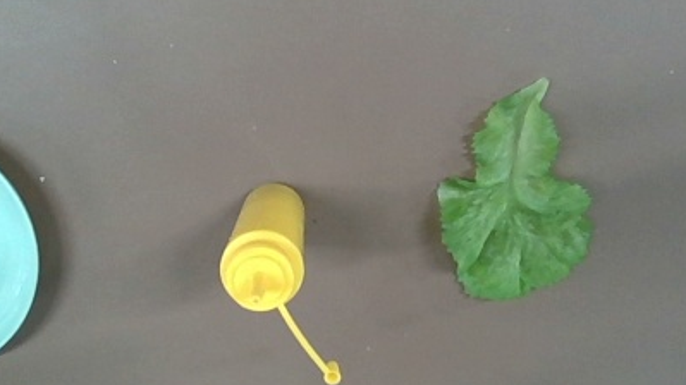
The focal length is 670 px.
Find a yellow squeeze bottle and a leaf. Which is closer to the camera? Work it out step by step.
Yellow squeeze bottle: pixel (262, 268), depth ≈ 36.2 cm
Leaf: pixel (518, 229), depth ≈ 50.8 cm
Compare the depths: 36.2 < 50.8
Answer: yellow squeeze bottle
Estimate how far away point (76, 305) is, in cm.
52.5
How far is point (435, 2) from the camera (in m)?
0.48
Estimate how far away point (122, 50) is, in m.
0.48
